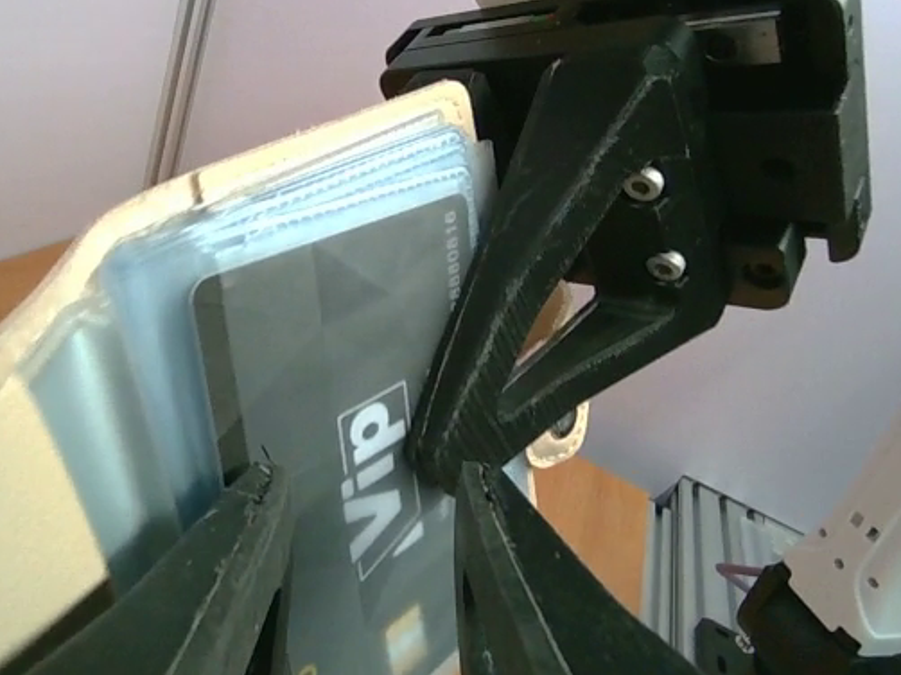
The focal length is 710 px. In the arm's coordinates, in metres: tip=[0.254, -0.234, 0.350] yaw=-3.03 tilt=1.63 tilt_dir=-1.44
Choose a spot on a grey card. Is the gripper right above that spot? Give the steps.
Grey card: pixel (320, 334)
Where the gripper would land: (337, 593)
Gap right in the picture ≈ -0.013 m
Gap up in the picture ≈ 0.011 m
Picture right, in the arm's axes = (cos(yaw), sin(yaw)) = (cos(-3.03), sin(-3.03)) = (-0.994, -0.111)
Picture up, in the arm's axes = (-sin(yaw), cos(yaw)) = (0.111, -0.994)
Move = gap right × picture right + gap up × picture up = -0.013 × (-0.994, -0.111) + 0.011 × (0.111, -0.994) = (0.014, -0.009) m
Target = tip + move = (0.254, -0.234) + (0.014, -0.009) = (0.268, -0.243) m
Length of the move = √(0.014² + (-0.009)²) = 0.017 m
Lined up (within 0.02 m)? 0.017 < 0.02, so yes
